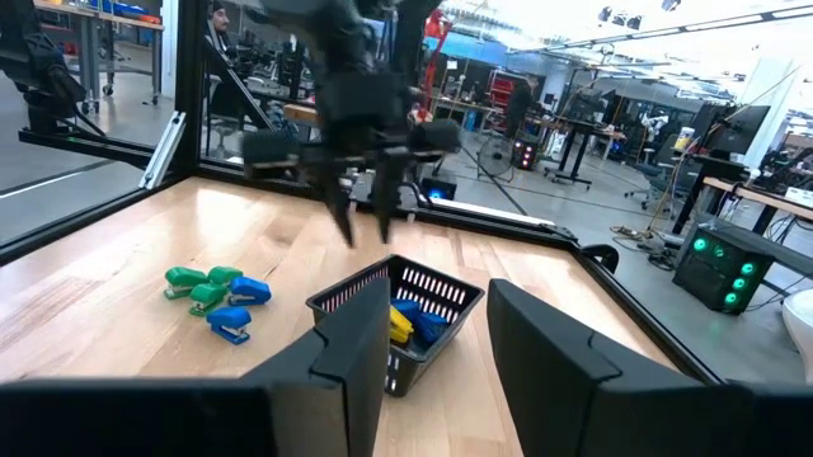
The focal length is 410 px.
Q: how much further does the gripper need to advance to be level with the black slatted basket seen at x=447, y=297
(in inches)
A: 11.3 inches
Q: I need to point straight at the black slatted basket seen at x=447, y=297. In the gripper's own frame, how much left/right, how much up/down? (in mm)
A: right by 35 millimetres, then down by 167 millimetres
